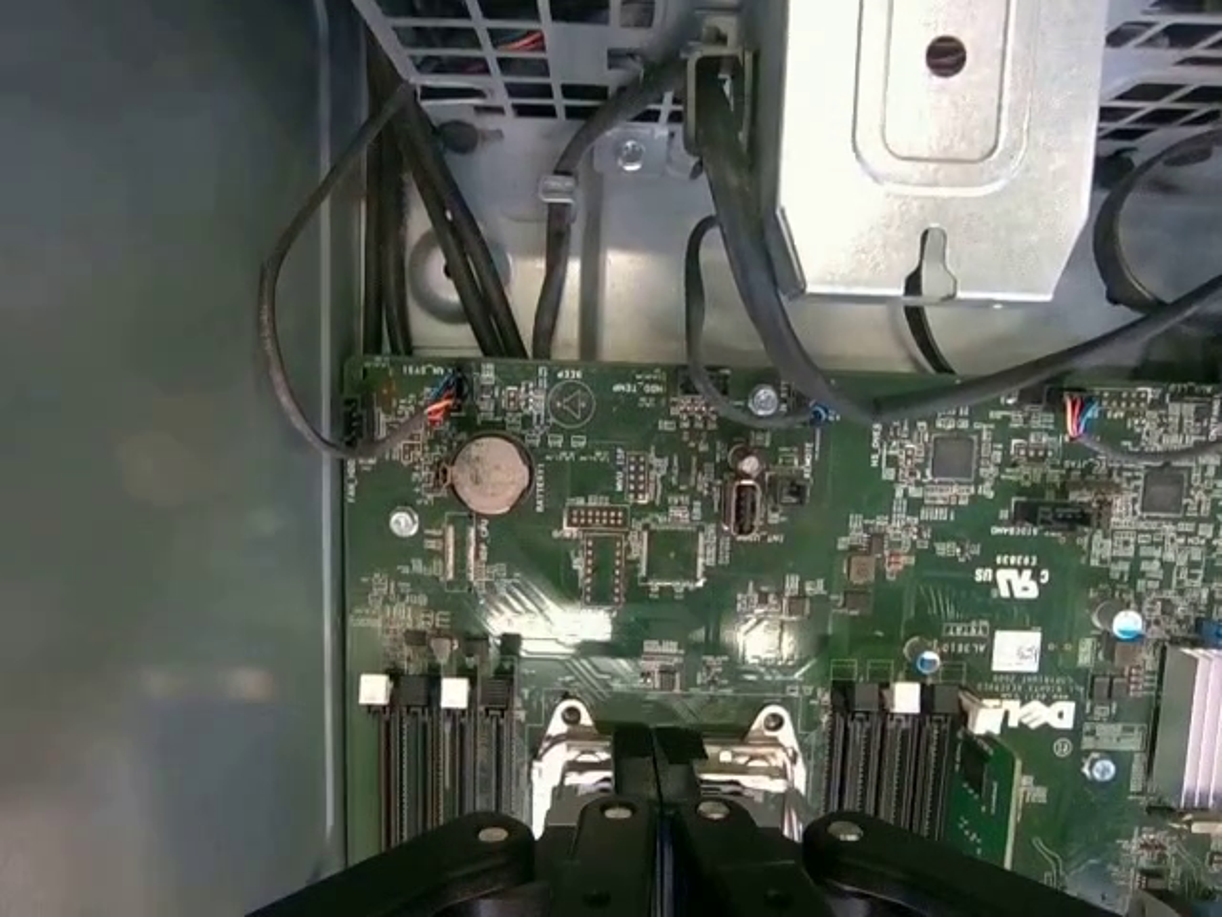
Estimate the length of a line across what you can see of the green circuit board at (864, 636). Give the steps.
Actual size ~ 22.9 cm
Opposite edges: (345, 604), (1163, 655)
Apparent size = sqrt((1163 - 345)**2 + (655 - 604)**2) = 820 px
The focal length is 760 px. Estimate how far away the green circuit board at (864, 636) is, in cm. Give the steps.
Distance = focal length * actual size / apparent size = 760 * 22.9 / 820 = 21.2 cm
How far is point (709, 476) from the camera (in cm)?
20.4
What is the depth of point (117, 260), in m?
0.11
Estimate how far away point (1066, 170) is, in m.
0.12
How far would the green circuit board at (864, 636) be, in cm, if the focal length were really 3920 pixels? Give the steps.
Distance = focal length * actual size / apparent size = 3920 * 22.9 / 820 = 109.5 cm
